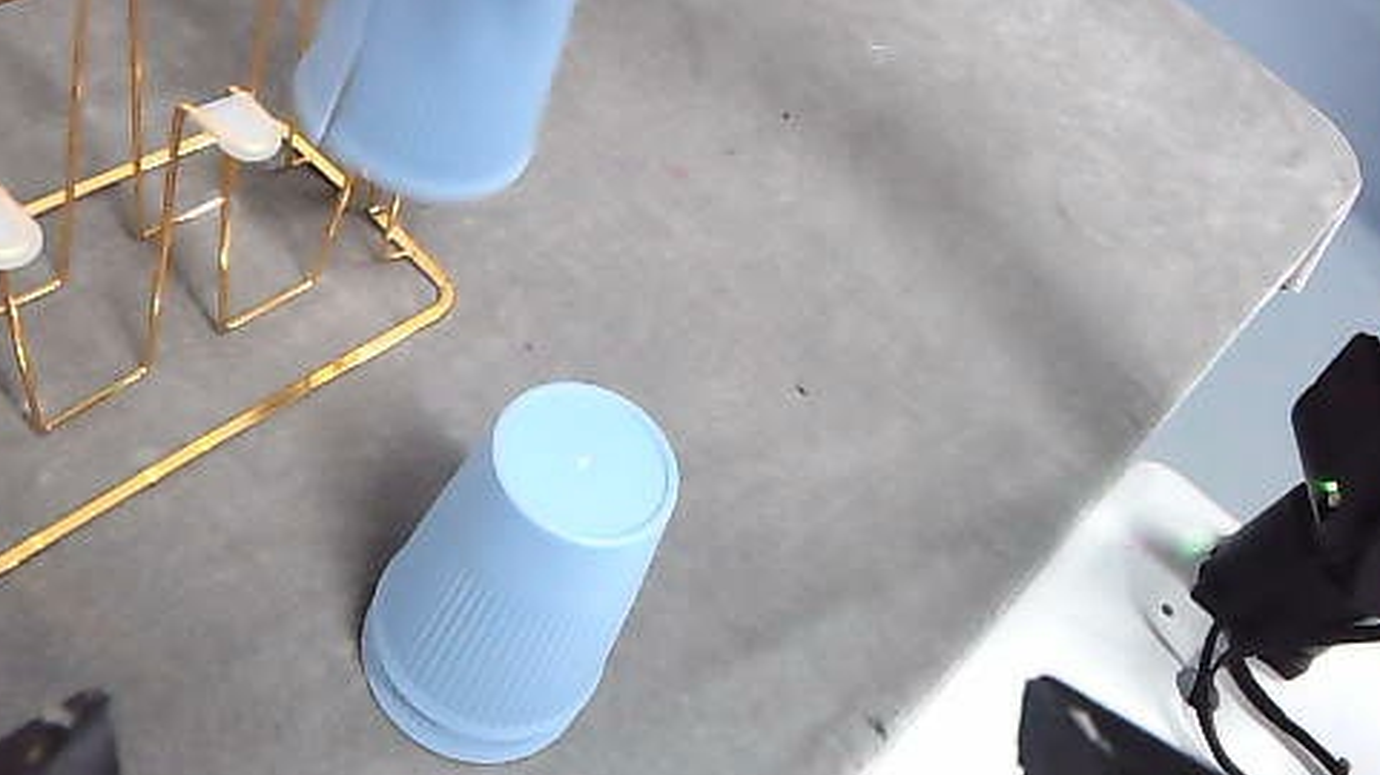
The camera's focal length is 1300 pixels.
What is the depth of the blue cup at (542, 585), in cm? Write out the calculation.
Physical span ≈ 7.0 cm
Edges: (435, 506), (615, 639)
Span in the image = √((615 - 435)² + (639 - 506)²) = 224 px
Distance = focal length × physical span / span in the image = 1300 × 7.0 / 224 = 40.6 cm
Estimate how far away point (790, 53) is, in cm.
74.8
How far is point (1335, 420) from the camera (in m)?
0.503
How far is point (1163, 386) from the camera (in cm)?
67.6
